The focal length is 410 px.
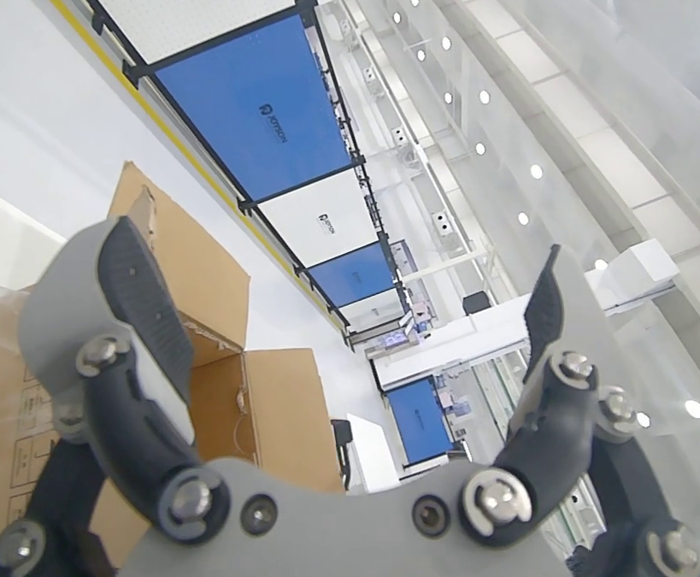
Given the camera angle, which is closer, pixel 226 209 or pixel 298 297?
pixel 226 209

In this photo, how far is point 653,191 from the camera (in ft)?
17.03

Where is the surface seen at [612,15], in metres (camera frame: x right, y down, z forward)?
(3.477, -3.564, 4.800)

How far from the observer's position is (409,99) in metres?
7.70

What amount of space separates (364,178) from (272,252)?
1201mm

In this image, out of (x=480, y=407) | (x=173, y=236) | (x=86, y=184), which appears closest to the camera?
(x=173, y=236)

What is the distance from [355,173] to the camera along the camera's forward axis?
11.969ft

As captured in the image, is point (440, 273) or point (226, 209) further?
point (440, 273)

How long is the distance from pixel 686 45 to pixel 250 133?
511.3 cm

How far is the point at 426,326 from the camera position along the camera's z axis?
7132 millimetres

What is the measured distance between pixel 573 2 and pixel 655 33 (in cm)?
129.8

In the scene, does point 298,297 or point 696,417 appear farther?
point 696,417

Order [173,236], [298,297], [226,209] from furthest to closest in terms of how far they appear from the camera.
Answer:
[298,297]
[226,209]
[173,236]

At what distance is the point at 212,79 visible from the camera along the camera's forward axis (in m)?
2.45

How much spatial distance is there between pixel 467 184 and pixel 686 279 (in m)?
4.01

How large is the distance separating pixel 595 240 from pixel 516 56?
3146 mm

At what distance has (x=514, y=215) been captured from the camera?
754.8cm

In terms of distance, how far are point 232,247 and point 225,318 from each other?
267.4 centimetres

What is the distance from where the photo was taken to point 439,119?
25.816 ft

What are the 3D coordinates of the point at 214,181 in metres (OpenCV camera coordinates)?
(-1.057, -0.828, 3.083)

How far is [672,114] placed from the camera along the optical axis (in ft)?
15.69

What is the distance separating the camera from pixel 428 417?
22.675ft

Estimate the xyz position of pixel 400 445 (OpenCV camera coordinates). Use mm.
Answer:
(810, 2503, 6938)
